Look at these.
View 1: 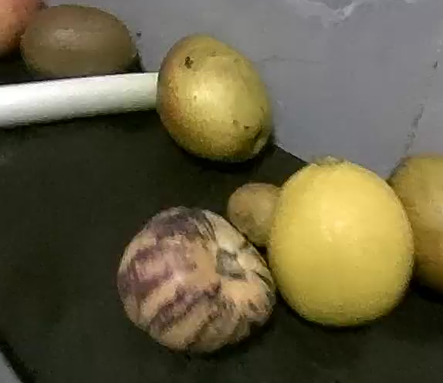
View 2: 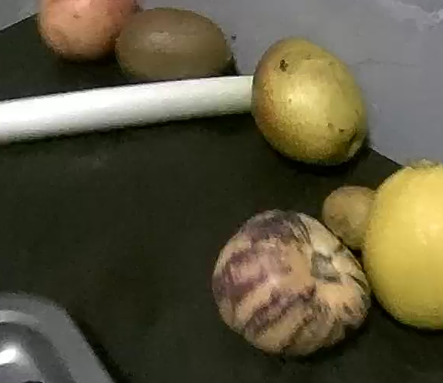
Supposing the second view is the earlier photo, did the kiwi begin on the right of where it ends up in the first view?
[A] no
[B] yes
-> B
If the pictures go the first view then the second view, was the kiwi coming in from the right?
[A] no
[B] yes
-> A
